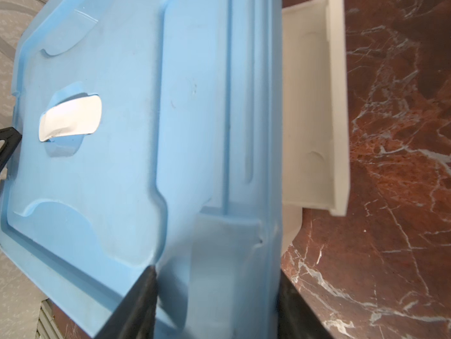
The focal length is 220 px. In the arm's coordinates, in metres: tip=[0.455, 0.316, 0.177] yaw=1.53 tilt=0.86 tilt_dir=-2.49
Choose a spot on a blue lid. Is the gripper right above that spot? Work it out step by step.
Blue lid: at (157, 33)
Going straight down, the gripper lands at: (207, 275)
Offset right in the image: about -0.023 m
Offset up in the image: about 0.110 m
Image right, in the arm's axes = (cos(yaw), sin(yaw)) = (cos(1.53), sin(1.53)) = (0.041, 0.999)
Image up, in the arm's axes = (-sin(yaw), cos(yaw)) = (-0.999, 0.041)
Move = offset right * image right + offset up * image up = -0.023 * (0.041, 0.999) + 0.110 * (-0.999, 0.041) = (-0.111, -0.018) m
Target = tip + move = (0.455, 0.316) + (-0.111, -0.018) = (0.344, 0.298) m
Length of the move = sqrt((-0.111)^2 + (-0.018)^2) = 0.112 m
Lined up (within 0.02 m)? 0.112 >= 0.02, so no
